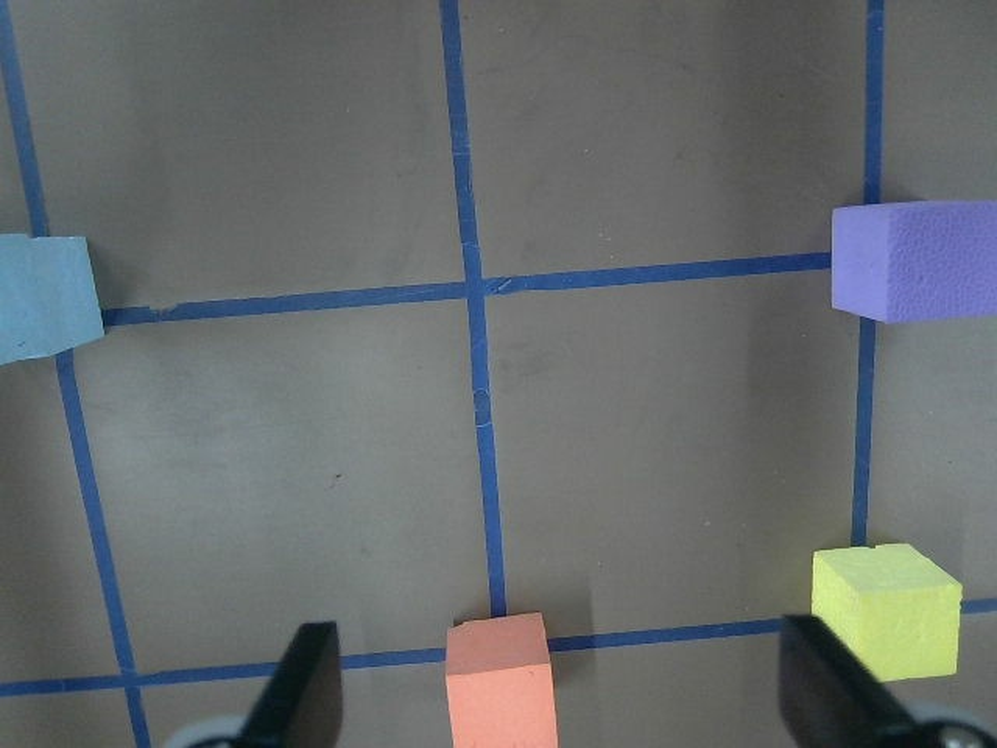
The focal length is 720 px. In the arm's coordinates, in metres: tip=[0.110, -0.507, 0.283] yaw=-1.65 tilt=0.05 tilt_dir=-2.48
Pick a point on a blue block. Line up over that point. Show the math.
Blue block: pixel (50, 310)
Spot straight below the gripper: (508, 401)
Gap right in the picture ≈ -0.239 m
Gap up in the picture ≈ 0.064 m
Picture right, in the arm's axes = (cos(yaw), sin(yaw)) = (cos(-1.65), sin(-1.65)) = (-0.079, -0.997)
Picture up, in the arm's axes = (-sin(yaw), cos(yaw)) = (0.997, -0.079)
Move = gap right × picture right + gap up × picture up = -0.239 × (-0.079, -0.997) + 0.064 × (0.997, -0.079) = (0.083, 0.233) m
New position = tip + move = (0.110, -0.507) + (0.083, 0.233) = (0.193, -0.274) m
Length of the move = √(0.083² + 0.233²) = 0.247 m
Lined up before moving (within 0.02 m)? 0.247 ≥ 0.02, so no
